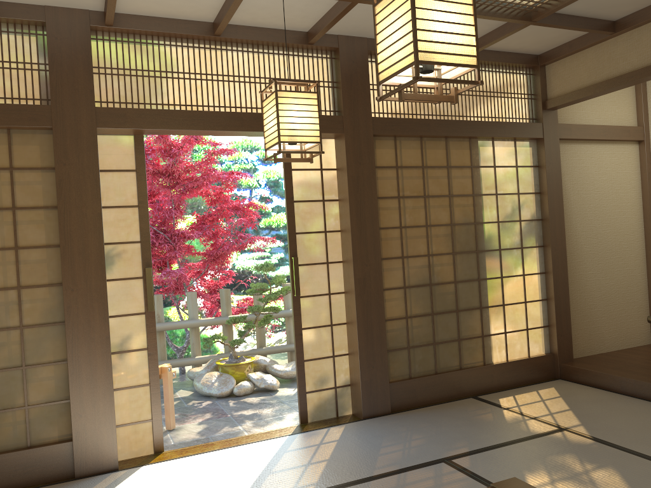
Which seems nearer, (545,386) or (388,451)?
(388,451)

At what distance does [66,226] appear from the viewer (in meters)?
3.57

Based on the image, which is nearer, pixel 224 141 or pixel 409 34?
pixel 409 34

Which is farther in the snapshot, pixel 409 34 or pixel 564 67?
pixel 564 67

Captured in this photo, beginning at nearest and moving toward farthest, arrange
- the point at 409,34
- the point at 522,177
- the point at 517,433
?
the point at 409,34
the point at 517,433
the point at 522,177

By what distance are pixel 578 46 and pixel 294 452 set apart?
4011mm

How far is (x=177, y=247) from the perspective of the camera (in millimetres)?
6787

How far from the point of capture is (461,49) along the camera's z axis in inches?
64.0

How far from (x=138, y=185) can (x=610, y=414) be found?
377cm

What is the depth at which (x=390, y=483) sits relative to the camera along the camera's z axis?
10.4 ft

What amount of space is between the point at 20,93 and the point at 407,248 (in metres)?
3.01

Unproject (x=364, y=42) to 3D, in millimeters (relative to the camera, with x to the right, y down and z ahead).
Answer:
(310, -1595, 4468)

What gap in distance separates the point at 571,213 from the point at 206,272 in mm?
4703

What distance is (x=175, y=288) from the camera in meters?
7.18

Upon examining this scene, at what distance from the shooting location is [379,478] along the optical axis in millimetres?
3254

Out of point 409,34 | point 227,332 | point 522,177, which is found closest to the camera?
point 409,34

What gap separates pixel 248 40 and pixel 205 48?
32cm

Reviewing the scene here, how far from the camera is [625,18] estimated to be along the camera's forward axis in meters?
4.38

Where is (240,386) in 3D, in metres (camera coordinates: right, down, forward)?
(-0.86, 1.44, 5.68)

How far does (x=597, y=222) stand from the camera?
5.55m

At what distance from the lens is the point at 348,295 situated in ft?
14.7

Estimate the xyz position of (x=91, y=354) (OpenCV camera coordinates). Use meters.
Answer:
(-1.50, 0.71, 3.61)

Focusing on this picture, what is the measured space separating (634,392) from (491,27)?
3.12 m
